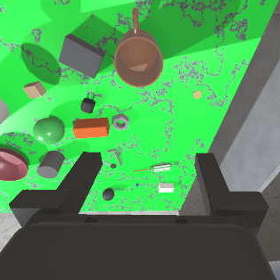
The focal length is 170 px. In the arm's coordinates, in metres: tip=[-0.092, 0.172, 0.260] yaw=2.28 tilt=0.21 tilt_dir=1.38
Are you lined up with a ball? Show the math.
Ball: pixel (48, 131)
Where the gripper would land: (139, 48)
Offset right in the picture ≈ -0.222 m
Offset up in the picture ≈ -0.159 m
Picture right, in the arm's axes = (cos(yaw), sin(yaw)) = (cos(2.28), sin(2.28)) = (-0.651, 0.759)
Picture up, in the arm's axes = (-sin(yaw), cos(yaw)) = (-0.759, -0.651)
Move = offset right × picture right + offset up × picture up = -0.222 × (-0.651, 0.759) + (-0.159) × (-0.759, -0.651) = (0.265, -0.065) m
New position = tip + move = (-0.092, 0.172) + (0.265, -0.065) = (0.173, 0.107) m
Distance to move = √(0.265² + (-0.065)²) = 0.273 m
Lined up (within 0.02 m)? 0.273 ≥ 0.02, so no
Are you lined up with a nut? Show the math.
Nut: pixel (120, 125)
Where the gripper would land: (139, 48)
Offset right in the picture ≈ -0.069 m
Offset up in the picture ≈ -0.190 m
Picture right, in the arm's axes = (cos(yaw), sin(yaw)) = (cos(2.28), sin(2.28)) = (-0.651, 0.759)
Picture up, in the arm's axes = (-sin(yaw), cos(yaw)) = (-0.759, -0.651)
Move = offset right × picture right + offset up × picture up = -0.069 × (-0.651, 0.759) + (-0.190) × (-0.759, -0.651) = (0.189, 0.071) m
New position = tip + move = (-0.092, 0.172) + (0.189, 0.071) = (0.097, 0.243) m
Distance to move = √(0.189² + 0.071²) = 0.202 m
Lined up (within 0.02 m)? 0.202 ≥ 0.02, so no
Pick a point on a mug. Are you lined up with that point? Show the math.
Mug: pixel (138, 56)
Where the gripper would land: (139, 48)
Offset right in the picture ≈ -0.004 m
Offset up in the picture ≈ -0.017 m
Picture right, in the arm's axes = (cos(yaw), sin(yaw)) = (cos(2.28), sin(2.28)) = (-0.651, 0.759)
Picture up, in the arm's axes = (-sin(yaw), cos(yaw)) = (-0.759, -0.651)
Move = offset right × picture right + offset up × picture up = -0.004 × (-0.651, 0.759) + (-0.017) × (-0.759, -0.651) = (0.016, 0.008) m
New position = tip + move = (-0.092, 0.172) + (0.016, 0.008) = (-0.076, 0.180) m
Distance to move = √(0.016² + 0.008²) = 0.018 m
Lined up (within 0.02 m)? 0.018 < 0.02, so yes
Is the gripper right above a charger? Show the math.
Charger: pixel (87, 105)
Where the gripper would land: (139, 48)
Offset right in the picture ≈ -0.131 m
Offset up in the picture ≈ -0.116 m
Picture right, in the arm's axes = (cos(yaw), sin(yaw)) = (cos(2.28), sin(2.28)) = (-0.651, 0.759)
Picture up, in the arm's axes = (-sin(yaw), cos(yaw)) = (-0.759, -0.651)
Move = offset right × picture right + offset up × picture up = -0.131 × (-0.651, 0.759) + (-0.116) × (-0.759, -0.651) = (0.173, -0.024) m
New position = tip + move = (-0.092, 0.172) + (0.173, -0.024) = (0.081, 0.148) m
Distance to move = √(0.173² + (-0.024)²) = 0.175 m
Lined up (within 0.02 m)? 0.175 ≥ 0.02, so no
